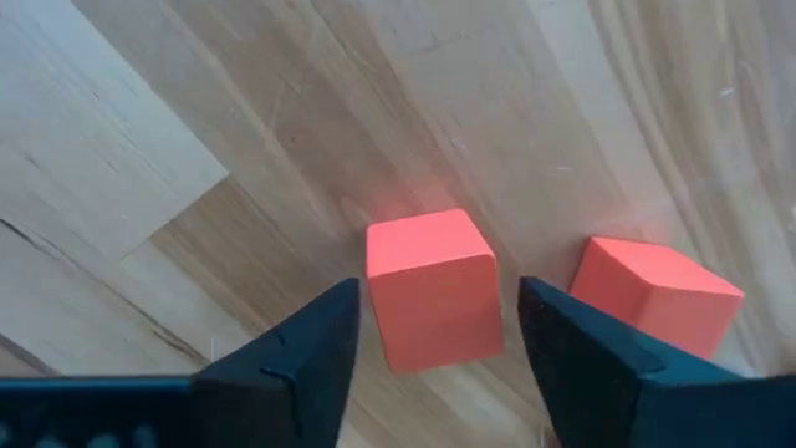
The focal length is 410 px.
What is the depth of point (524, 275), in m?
0.134
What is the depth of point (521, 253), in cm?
13.1
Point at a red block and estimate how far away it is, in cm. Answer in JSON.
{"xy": [432, 268], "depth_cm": 9.2}
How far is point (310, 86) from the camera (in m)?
0.107
